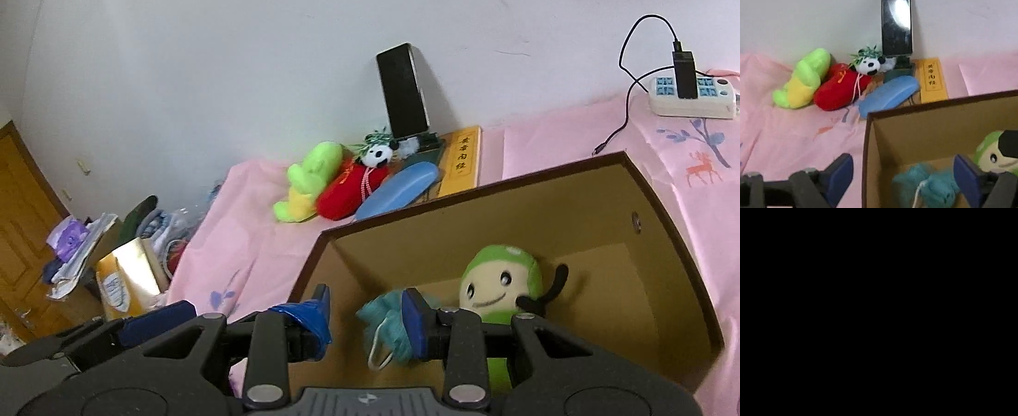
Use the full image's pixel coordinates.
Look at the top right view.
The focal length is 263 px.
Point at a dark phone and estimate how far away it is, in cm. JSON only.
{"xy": [896, 21], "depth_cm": 57.6}
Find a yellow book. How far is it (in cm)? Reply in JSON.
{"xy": [931, 79], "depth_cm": 58.6}
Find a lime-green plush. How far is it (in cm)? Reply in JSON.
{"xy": [801, 83], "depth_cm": 52.4}
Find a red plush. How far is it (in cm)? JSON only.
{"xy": [840, 90], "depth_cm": 53.8}
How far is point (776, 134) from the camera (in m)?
0.474
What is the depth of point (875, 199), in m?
0.261
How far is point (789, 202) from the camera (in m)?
0.088
